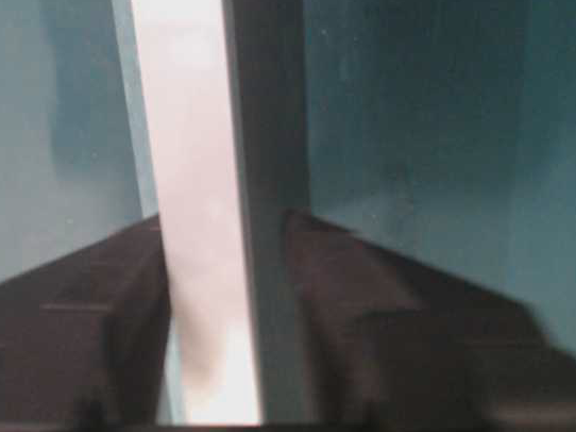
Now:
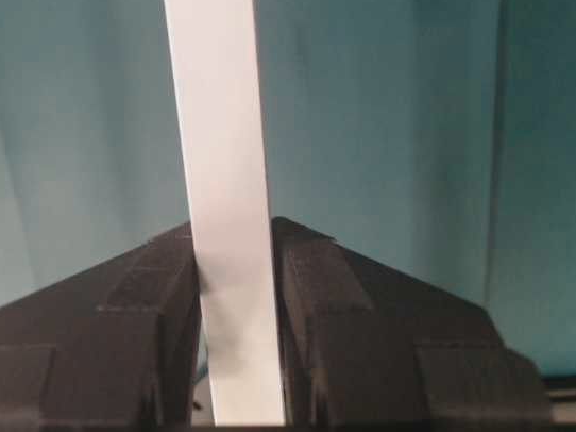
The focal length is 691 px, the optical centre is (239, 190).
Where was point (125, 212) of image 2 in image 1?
out of view
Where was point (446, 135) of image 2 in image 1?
out of view
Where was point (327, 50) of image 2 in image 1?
[467, 208]
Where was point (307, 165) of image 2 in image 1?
out of view
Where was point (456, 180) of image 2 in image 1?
out of view
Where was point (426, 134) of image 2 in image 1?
out of view
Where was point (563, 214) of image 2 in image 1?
out of view
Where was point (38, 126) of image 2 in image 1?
out of view
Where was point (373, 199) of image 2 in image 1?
out of view
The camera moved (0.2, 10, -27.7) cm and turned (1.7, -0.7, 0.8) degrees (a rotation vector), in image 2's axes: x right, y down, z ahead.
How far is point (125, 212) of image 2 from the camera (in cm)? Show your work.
In image 1: out of view, so can't triangulate
Depth by eye ~ 49.2 cm
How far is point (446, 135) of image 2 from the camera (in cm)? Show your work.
In image 1: out of view, so can't triangulate
Depth by eye ~ 46.4 cm
